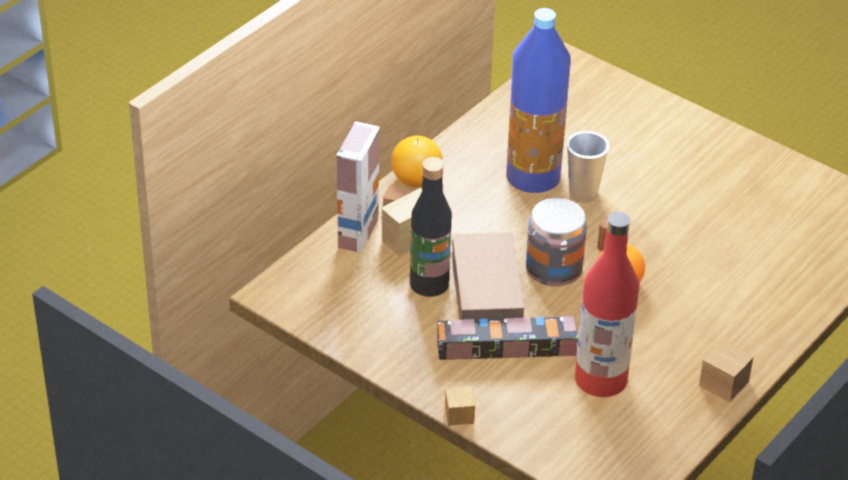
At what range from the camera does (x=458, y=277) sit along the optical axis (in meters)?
2.998

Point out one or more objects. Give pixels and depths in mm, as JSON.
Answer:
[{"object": "box", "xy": [506, 338], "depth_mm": 2924}]

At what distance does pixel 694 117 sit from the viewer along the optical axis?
11.064 ft

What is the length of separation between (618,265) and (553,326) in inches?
8.86

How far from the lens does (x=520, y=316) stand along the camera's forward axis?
2.964 m

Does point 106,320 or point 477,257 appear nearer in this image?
point 477,257

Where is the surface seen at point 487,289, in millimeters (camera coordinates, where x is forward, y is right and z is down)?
(2980, 92, 72)

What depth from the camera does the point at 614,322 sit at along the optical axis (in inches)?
110.02

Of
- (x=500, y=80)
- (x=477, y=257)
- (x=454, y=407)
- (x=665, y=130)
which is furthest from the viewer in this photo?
(x=500, y=80)

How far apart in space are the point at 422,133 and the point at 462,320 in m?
0.710

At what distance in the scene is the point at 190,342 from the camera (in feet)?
10.759

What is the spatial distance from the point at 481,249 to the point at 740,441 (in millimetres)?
920

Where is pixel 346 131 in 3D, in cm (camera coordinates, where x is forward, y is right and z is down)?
(338.1, -12.8, -17.9)

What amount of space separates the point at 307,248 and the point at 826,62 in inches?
74.29

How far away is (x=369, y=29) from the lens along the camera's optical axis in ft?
10.827

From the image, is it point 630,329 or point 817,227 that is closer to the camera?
point 630,329

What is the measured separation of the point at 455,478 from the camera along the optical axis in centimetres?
365.6

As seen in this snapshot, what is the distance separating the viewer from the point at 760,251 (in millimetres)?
3129
